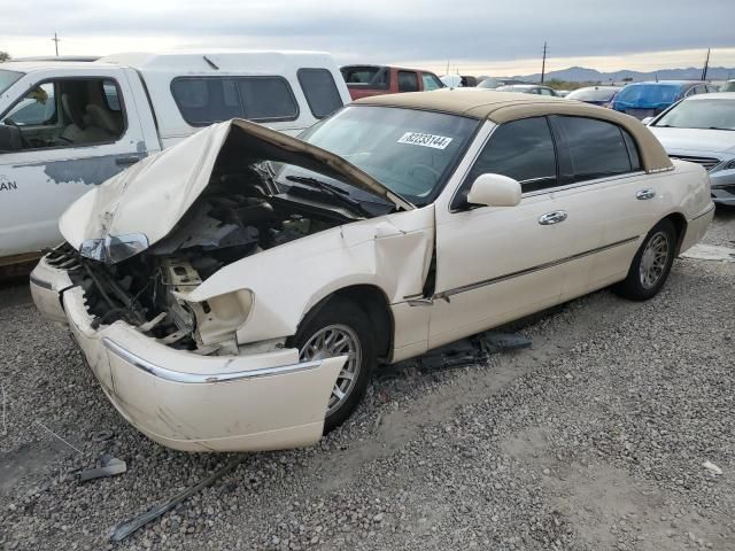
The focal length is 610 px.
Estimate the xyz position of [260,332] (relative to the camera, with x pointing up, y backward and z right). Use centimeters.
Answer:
(-24, -260, -46)

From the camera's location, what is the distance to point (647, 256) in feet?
16.8

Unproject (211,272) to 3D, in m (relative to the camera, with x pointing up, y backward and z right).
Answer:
(0.01, -2.97, -0.76)

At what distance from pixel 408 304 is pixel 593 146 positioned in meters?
2.11

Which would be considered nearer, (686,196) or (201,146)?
(201,146)

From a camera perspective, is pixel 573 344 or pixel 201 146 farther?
pixel 573 344

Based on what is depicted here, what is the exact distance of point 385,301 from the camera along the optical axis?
10.5 ft

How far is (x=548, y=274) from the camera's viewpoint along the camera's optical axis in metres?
4.07

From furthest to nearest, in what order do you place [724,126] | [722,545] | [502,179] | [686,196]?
[724,126] → [686,196] → [502,179] → [722,545]

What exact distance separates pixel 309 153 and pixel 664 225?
354 centimetres

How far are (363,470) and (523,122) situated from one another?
7.83 feet

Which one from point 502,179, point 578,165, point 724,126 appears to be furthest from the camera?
point 724,126

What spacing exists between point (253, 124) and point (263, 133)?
0.20 ft

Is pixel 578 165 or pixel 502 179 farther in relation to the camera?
pixel 578 165

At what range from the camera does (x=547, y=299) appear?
420 cm

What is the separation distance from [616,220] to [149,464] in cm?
350

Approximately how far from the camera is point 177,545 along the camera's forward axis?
2475 millimetres

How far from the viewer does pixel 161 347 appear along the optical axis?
252 cm

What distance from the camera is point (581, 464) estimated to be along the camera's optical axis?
3092mm

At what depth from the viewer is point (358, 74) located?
13.3 m

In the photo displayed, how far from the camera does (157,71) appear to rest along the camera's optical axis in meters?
5.61

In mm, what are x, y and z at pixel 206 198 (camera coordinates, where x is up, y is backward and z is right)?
(433, -3410, -902)

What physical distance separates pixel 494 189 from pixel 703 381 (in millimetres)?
2004
